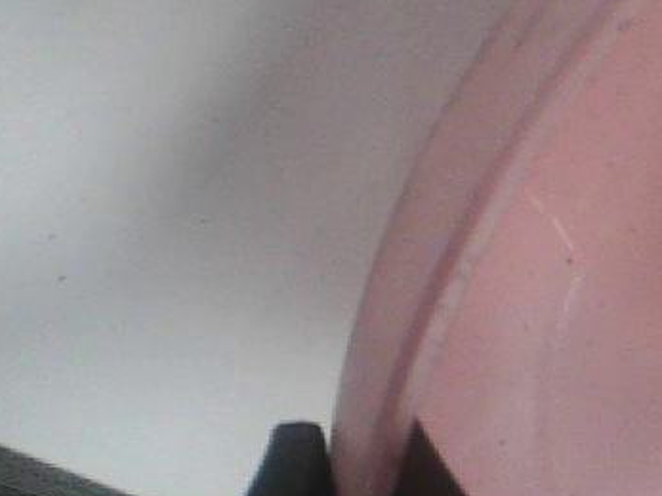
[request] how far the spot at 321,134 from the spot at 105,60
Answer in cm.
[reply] approx 4.2 cm
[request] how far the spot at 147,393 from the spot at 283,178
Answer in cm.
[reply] approx 5.1 cm
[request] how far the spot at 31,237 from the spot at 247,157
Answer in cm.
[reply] approx 4.1 cm
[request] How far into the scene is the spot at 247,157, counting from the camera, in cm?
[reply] 17.6 cm.
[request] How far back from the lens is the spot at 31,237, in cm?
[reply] Around 16.9 cm.
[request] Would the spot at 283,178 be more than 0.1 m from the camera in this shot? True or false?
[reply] True
